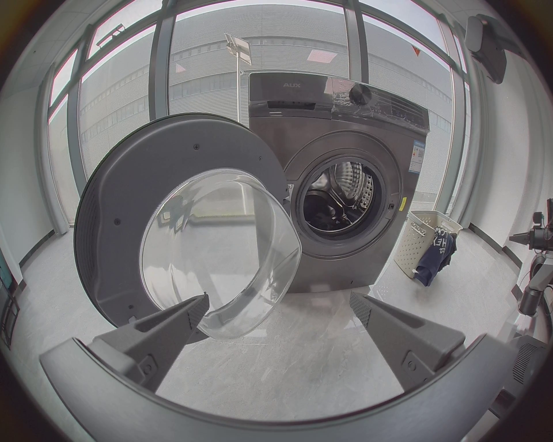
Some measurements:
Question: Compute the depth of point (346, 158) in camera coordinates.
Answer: ~38.8 cm

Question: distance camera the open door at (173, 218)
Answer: ~17.0 cm

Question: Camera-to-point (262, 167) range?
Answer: ~28.5 cm

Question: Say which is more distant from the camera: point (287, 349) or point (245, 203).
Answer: point (287, 349)

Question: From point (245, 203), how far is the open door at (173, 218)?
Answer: ~12.2 cm

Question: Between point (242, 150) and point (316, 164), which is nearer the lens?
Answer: point (242, 150)

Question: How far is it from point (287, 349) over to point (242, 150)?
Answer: ~65.6 cm

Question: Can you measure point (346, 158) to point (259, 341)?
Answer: ~71.5 cm

